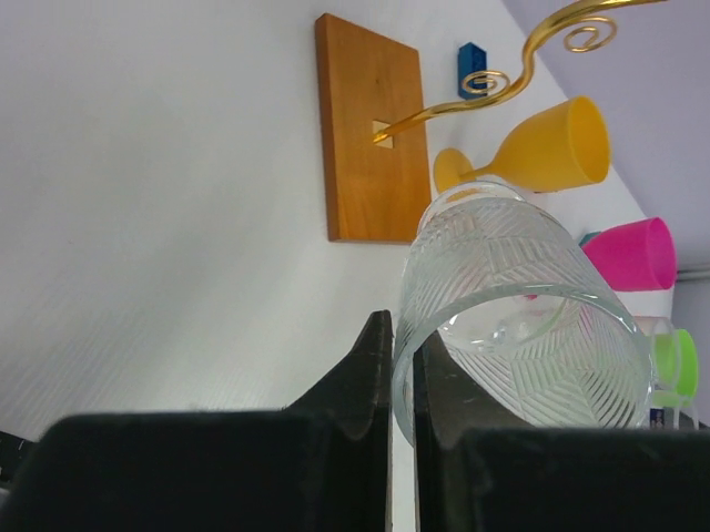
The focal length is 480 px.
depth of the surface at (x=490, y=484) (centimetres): 3.0
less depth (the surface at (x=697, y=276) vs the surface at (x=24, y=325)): surface at (x=24, y=325)
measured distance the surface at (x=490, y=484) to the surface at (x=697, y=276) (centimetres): 118.5
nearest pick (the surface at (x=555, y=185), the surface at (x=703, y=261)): surface at (x=555, y=185)
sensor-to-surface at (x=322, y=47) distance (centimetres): 44.5
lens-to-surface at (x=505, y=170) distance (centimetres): 47.1
